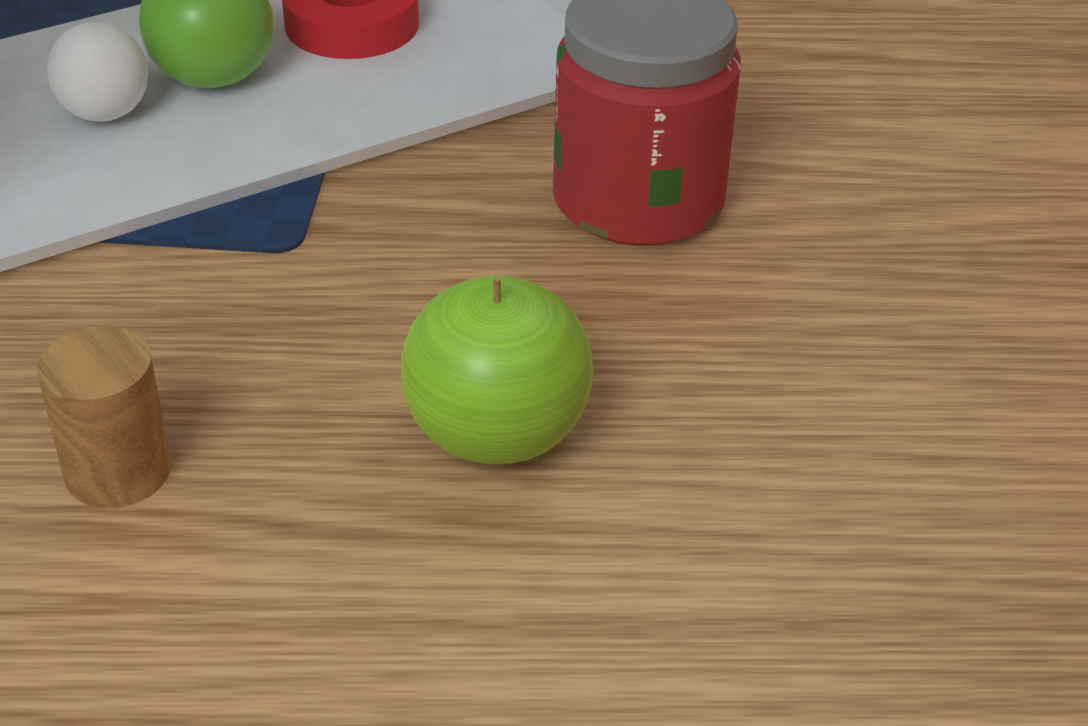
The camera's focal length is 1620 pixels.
Please verify whether the lens is less than 50 in from the cylinder seen at (x=104, y=416).
Answer: yes
dist the ball seen at (x=97, y=71) to the jar seen at (x=644, y=116)?
Answer: 10.1 in
How far away does the ball seen at (x=97, y=71) sit from the point where this was shot?
Answer: 29.0 in
Say the depth of the jar seen at (x=644, y=116).
Answer: 26.2 in
What is the distance between the surface at (x=538, y=337) and the surface at (x=496, y=372), measured point to point?
Answer: 0.8 in
What's the z-distance of the surface at (x=203, y=140) from the camera?
Answer: 29.8 in
Is the surface at (x=548, y=286) nearer the camera than the surface at (x=538, y=337), or is it the reverse?
Answer: the surface at (x=538, y=337)
Nearer to camera: the surface at (x=907, y=44), or the surface at (x=496, y=372)?
Answer: the surface at (x=496, y=372)
